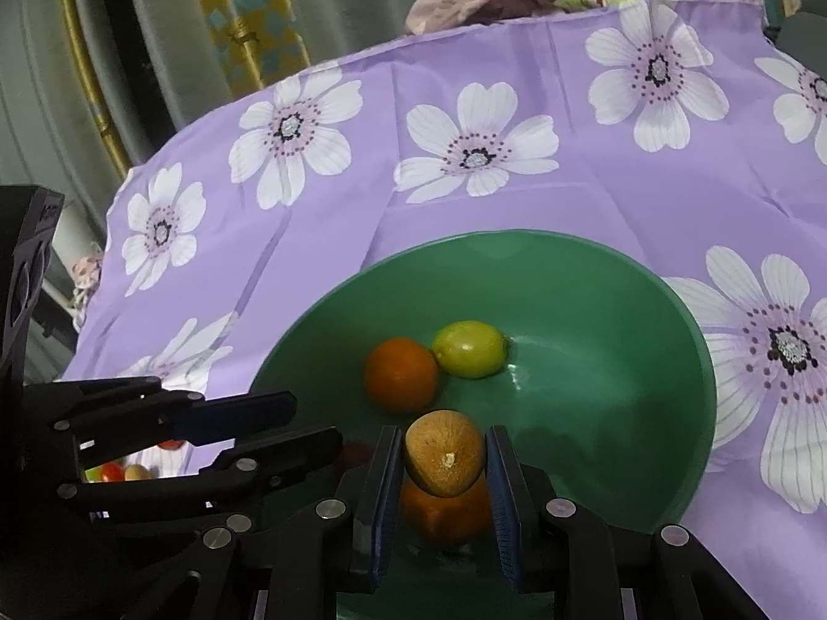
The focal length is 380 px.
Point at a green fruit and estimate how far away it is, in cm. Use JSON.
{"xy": [471, 350], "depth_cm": 21.7}
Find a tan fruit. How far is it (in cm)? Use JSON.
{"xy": [444, 445], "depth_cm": 11.1}
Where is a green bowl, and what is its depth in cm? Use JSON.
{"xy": [602, 395], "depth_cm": 19.2}
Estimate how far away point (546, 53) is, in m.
0.41
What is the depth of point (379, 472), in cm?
9.4
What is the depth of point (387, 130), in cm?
48.5
